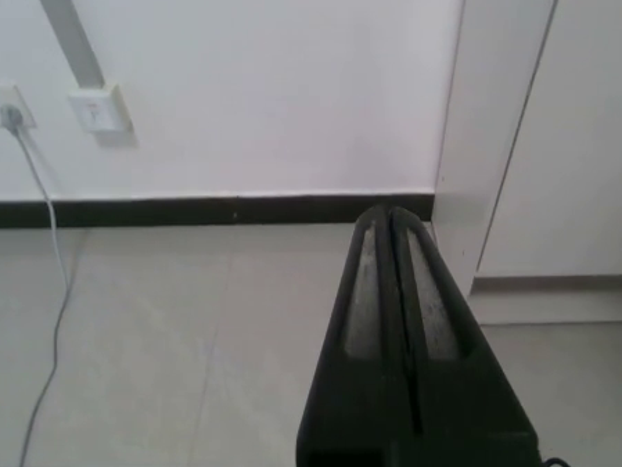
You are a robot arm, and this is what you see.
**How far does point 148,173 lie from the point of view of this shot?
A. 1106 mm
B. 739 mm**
B

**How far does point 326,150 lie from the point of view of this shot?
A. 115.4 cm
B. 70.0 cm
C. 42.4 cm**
B

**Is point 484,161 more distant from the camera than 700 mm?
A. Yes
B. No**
B

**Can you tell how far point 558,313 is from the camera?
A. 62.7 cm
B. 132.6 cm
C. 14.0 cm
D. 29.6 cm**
A

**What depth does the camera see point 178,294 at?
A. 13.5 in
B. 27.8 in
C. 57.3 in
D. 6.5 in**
B

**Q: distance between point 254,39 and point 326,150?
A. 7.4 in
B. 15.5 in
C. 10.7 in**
A

